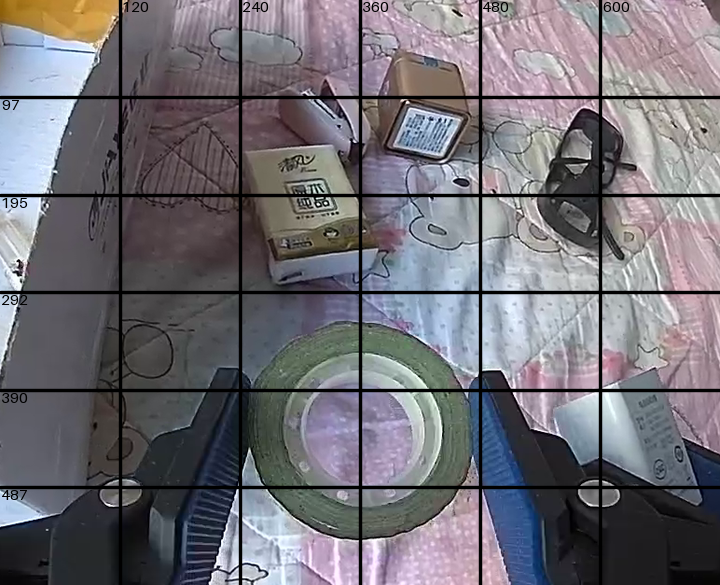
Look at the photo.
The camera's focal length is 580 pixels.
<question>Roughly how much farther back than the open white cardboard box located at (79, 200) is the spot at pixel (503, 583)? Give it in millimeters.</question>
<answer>61mm</answer>
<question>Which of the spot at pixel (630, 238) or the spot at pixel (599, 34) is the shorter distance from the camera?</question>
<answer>the spot at pixel (630, 238)</answer>
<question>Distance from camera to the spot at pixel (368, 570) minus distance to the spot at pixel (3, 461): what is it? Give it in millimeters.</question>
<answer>114mm</answer>
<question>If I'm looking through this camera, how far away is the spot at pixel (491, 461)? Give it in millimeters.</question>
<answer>103mm</answer>
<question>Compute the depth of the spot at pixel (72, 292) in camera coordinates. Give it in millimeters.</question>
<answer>170mm</answer>
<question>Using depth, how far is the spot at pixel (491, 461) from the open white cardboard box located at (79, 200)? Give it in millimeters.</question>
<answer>147mm</answer>
